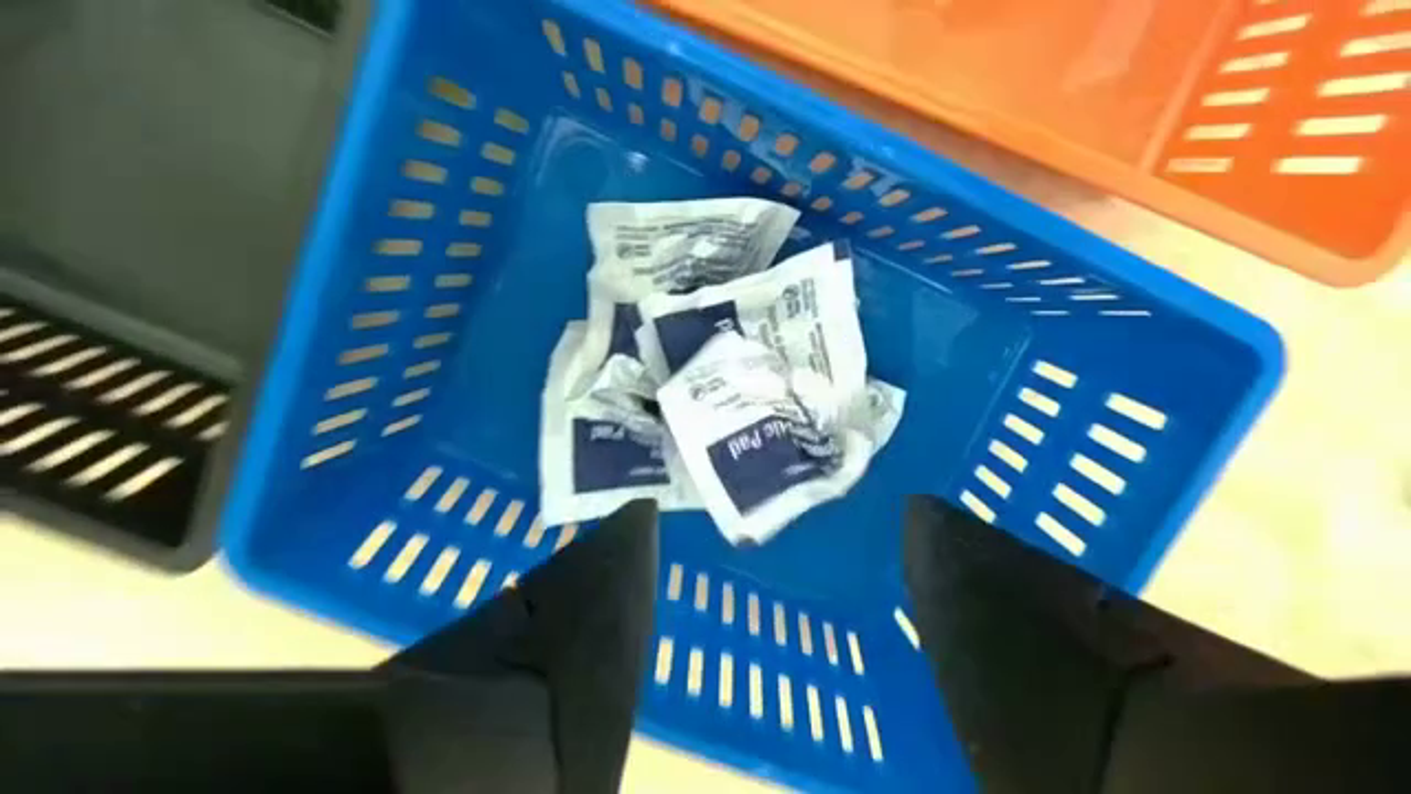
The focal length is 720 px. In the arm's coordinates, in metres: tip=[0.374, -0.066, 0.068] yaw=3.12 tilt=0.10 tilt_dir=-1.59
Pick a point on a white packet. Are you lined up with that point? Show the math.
White packet: at (777, 453)
Going straight down, the gripper lands at: (763, 448)
Gap right in the image: about 0.003 m
Gap up in the image: about -0.002 m
Image right, in the arm's axes = (cos(yaw), sin(yaw)) = (cos(3.12), sin(3.12)) = (-1.000, 0.022)
Image up, in the arm's axes = (-sin(yaw), cos(yaw)) = (-0.022, -1.000)
Move = gap right * image right + gap up * image up = 0.003 * (-1.000, 0.022) + (-0.002) * (-0.022, -1.000) = (-0.003, 0.002) m
New position = tip + move = (0.374, -0.066) + (-0.003, 0.002) = (0.371, -0.064) m
Distance to move = sqrt((-0.003)^2 + 0.002^2) = 0.004 m
Lined up (within 0.02 m)? 0.004 < 0.02, so yes
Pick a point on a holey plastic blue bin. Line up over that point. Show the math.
Holey plastic blue bin: at (1085, 373)
Going straight down, the gripper lands at: (763, 448)
Gap right in the image: about 0.070 m
Gap up in the image: about 0.013 m
Image right, in the arm's axes = (cos(yaw), sin(yaw)) = (cos(3.12), sin(3.12)) = (-1.000, 0.022)
Image up, in the arm's axes = (-sin(yaw), cos(yaw)) = (-0.022, -1.000)
Move = gap right * image right + gap up * image up = 0.070 * (-1.000, 0.022) + 0.013 * (-0.022, -1.000) = (-0.070, -0.011) m
New position = tip + move = (0.374, -0.066) + (-0.070, -0.011) = (0.304, -0.077) m
Distance to move = sqrt((-0.070)^2 + (-0.011)^2) = 0.071 m
Lined up before moving (within 0.02 m)? 0.071 >= 0.02, so no
